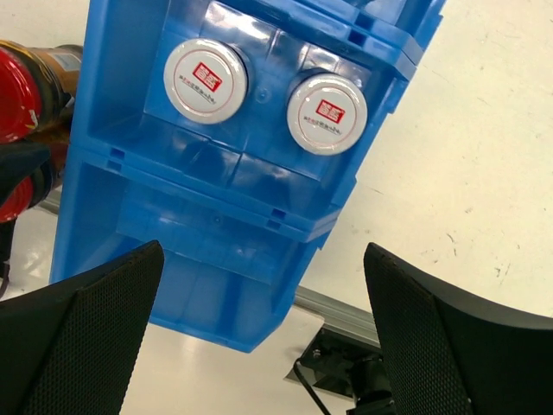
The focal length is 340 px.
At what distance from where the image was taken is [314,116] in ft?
0.852

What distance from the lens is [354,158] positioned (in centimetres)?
31.9

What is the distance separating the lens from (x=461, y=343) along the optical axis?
0.071m

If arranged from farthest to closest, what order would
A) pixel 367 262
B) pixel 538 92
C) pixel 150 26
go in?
pixel 538 92 > pixel 150 26 > pixel 367 262

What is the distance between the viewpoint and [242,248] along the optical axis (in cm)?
42.1

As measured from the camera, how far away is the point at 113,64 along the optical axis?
0.255m

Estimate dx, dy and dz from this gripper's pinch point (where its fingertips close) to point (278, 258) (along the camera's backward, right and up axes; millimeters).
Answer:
(-277, 9, -41)

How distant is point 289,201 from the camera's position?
0.994ft

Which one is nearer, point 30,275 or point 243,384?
point 30,275

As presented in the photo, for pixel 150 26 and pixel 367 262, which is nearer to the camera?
pixel 367 262

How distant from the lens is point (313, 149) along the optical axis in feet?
0.888

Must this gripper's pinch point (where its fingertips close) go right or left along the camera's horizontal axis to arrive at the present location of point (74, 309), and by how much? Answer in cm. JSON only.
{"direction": "left", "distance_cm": 4.5}

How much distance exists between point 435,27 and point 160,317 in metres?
0.356

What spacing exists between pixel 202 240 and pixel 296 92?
0.232 m

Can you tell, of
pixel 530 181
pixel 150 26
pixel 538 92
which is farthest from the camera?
pixel 530 181

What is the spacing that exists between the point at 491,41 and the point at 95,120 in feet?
1.203

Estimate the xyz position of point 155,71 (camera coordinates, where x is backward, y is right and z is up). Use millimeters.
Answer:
(-336, -121, 141)

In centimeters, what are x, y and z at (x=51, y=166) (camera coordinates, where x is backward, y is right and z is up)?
(-28.0, -18.9, 3.9)

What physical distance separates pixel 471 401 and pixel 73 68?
0.332 metres

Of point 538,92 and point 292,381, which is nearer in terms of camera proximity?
point 538,92

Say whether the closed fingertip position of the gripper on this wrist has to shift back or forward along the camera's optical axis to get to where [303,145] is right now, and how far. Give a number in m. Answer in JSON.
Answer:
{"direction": "forward", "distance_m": 0.120}

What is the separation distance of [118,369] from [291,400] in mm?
500

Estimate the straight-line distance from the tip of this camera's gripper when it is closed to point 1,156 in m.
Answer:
0.161

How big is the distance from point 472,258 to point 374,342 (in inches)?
7.05

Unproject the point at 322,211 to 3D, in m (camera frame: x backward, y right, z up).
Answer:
(-0.311, 0.042, 0.001)

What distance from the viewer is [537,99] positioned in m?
0.346

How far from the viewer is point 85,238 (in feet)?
1.072
